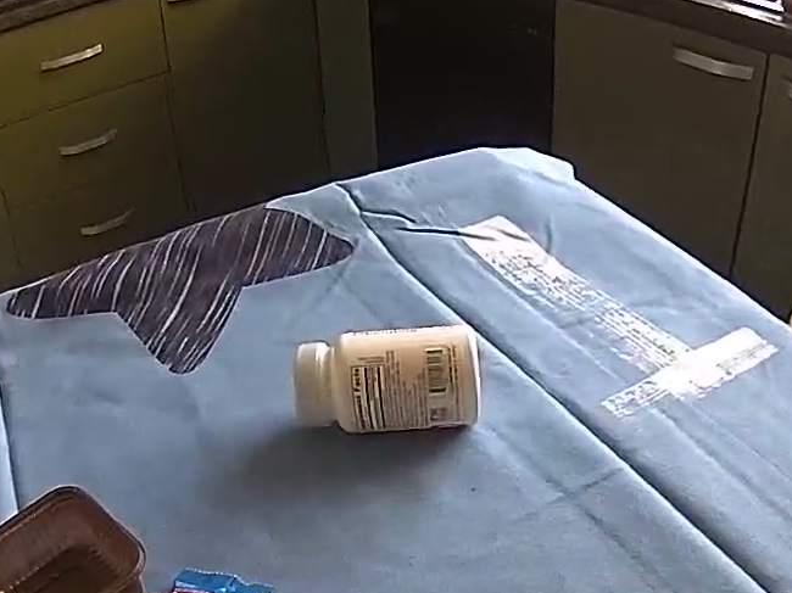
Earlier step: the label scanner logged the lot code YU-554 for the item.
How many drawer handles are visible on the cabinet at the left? Three
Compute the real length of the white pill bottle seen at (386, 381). The estimate for the length of the white pill bottle seen at (386, 381) is 8.4 centimeters.
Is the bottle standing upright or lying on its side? Lying on its side
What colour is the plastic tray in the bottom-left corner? Brown
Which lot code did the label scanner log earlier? The label scanner logged lot code YU-554.
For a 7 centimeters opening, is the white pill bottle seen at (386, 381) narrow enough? yes
